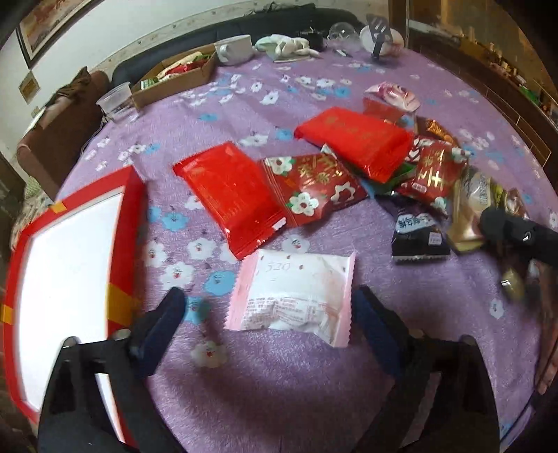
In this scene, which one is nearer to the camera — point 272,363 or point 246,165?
point 272,363

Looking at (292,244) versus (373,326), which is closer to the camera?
(373,326)

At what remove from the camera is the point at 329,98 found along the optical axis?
0.231 m

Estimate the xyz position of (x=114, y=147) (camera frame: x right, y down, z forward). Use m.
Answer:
(-0.246, -0.131, 0.262)

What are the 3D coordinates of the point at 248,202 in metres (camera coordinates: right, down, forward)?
(-0.014, -0.018, 0.144)

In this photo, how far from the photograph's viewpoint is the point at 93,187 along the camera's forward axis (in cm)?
18.0

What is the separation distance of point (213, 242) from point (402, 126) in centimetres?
22.4

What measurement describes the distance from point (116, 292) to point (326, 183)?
0.161m

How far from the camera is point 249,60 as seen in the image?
379mm

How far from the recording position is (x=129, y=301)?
0.126 m

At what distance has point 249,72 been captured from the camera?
31.9 cm

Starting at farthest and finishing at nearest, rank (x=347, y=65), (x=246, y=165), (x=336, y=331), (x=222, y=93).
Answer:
(x=347, y=65) > (x=222, y=93) > (x=246, y=165) > (x=336, y=331)

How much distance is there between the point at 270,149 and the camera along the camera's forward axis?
19.1 centimetres

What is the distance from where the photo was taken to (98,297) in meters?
0.131

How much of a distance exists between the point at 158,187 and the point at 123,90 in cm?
28.6

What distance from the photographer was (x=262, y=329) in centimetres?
11.4

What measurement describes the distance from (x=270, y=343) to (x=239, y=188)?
0.105 meters

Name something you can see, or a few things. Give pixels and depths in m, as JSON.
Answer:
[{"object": "purple flowered counter", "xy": [314, 383], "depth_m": 0.092}]
